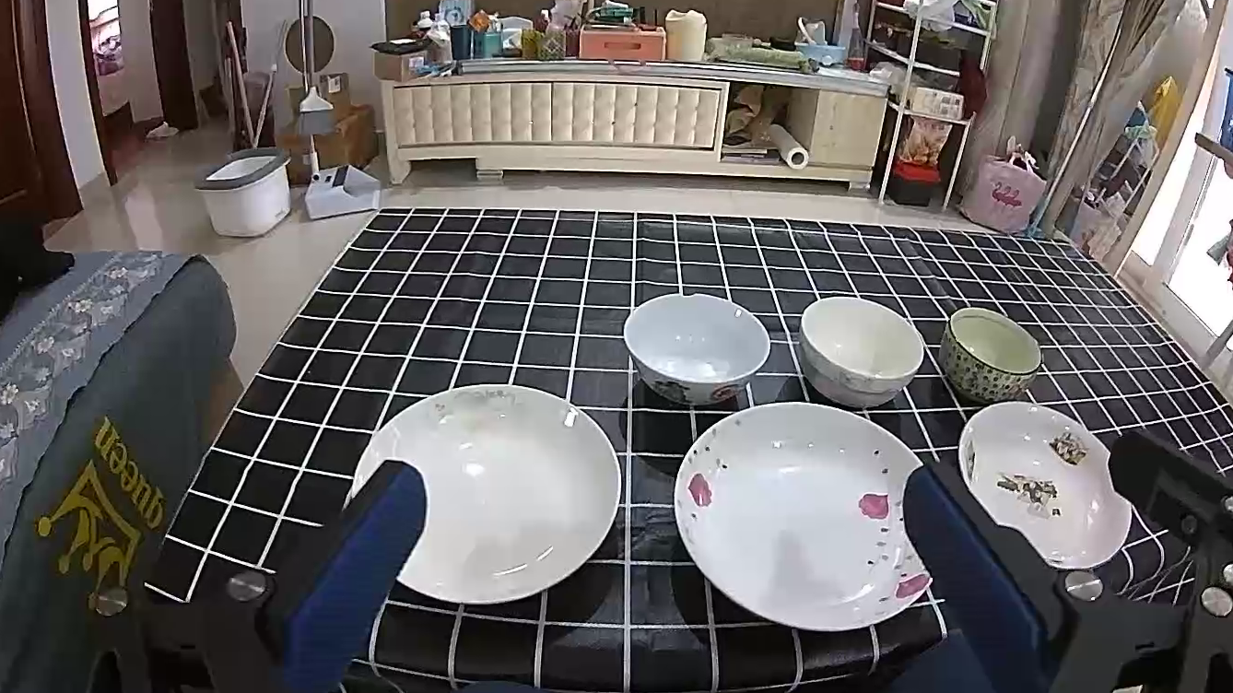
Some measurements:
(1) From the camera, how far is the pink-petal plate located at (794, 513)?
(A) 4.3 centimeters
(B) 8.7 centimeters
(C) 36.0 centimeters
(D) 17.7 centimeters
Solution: (C) 36.0 centimeters
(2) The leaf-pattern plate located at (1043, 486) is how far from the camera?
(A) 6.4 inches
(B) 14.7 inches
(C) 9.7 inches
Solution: (B) 14.7 inches
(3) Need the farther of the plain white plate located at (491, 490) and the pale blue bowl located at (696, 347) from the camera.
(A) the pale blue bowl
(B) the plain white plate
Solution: (A) the pale blue bowl
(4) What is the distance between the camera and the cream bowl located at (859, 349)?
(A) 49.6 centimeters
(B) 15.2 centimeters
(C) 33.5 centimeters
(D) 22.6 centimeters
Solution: (A) 49.6 centimeters
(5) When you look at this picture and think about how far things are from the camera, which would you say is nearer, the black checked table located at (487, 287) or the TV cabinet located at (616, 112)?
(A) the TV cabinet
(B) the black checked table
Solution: (B) the black checked table
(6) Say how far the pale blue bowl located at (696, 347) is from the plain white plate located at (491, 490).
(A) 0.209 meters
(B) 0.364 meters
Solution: (A) 0.209 meters
